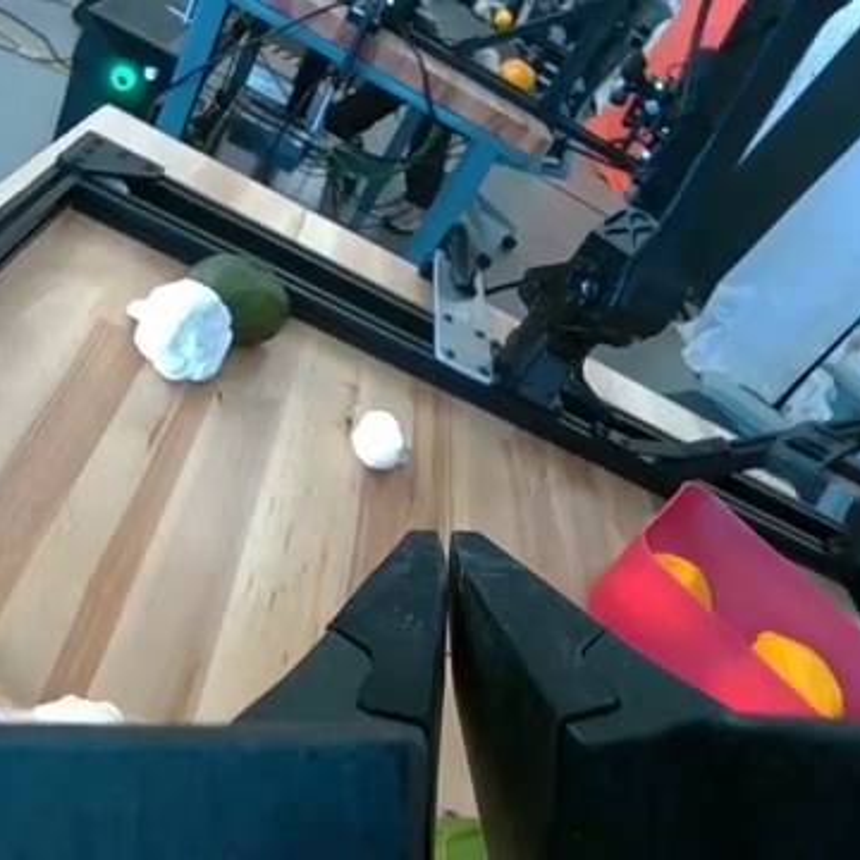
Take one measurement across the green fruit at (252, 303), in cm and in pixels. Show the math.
True span ~ 5.9 cm
Endpoints: (220, 256), (274, 335)
Apparent span = sqrt((274 - 220)**2 + (335 - 256)**2) = 96 px
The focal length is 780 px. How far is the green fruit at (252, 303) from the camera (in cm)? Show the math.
Distance from the camera = focal length * true span / apparent span = 780 * 5.9 / 96 = 47.9 cm
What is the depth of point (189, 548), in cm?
37.6
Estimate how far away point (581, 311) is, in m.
0.551
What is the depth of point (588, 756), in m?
0.054
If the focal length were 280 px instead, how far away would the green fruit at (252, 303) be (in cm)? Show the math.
Distance from the camera = focal length * true span / apparent span = 280 * 5.9 / 96 = 17.2 cm
